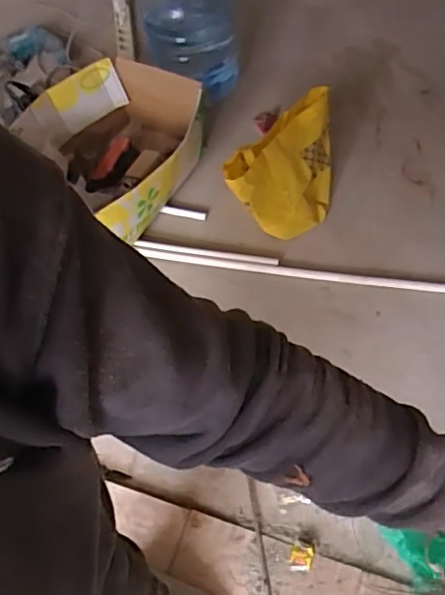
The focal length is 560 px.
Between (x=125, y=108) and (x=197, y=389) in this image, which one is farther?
(x=125, y=108)

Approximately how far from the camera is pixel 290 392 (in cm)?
32.7

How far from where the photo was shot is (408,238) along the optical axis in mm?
1494

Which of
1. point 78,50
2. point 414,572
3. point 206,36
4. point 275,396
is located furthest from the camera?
point 78,50

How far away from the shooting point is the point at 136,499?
1.225 meters

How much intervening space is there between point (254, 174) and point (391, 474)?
107.7 centimetres

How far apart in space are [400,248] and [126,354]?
134.3cm

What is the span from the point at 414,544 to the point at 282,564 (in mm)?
264

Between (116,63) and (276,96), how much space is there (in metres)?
0.471

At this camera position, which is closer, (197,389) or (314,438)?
(197,389)

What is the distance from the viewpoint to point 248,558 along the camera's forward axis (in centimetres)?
114.4

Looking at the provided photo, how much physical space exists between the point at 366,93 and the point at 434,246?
1.850 feet

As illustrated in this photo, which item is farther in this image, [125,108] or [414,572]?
[125,108]

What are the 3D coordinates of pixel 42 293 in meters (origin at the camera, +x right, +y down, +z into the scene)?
(-0.066, -0.002, 0.213)

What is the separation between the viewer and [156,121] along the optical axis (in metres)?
1.659

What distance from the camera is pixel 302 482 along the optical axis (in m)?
0.343

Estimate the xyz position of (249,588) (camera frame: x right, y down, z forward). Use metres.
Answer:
(0.055, 0.569, 1.121)

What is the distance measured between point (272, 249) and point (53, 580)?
1.223m

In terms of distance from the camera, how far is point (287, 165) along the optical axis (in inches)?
54.97

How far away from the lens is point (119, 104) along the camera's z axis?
1.659 metres

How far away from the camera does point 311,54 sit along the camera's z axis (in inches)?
65.20

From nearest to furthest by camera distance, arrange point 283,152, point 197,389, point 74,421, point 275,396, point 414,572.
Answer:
point 74,421, point 197,389, point 275,396, point 414,572, point 283,152

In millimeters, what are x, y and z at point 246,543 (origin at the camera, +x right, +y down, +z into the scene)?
(51, 496, 1156)
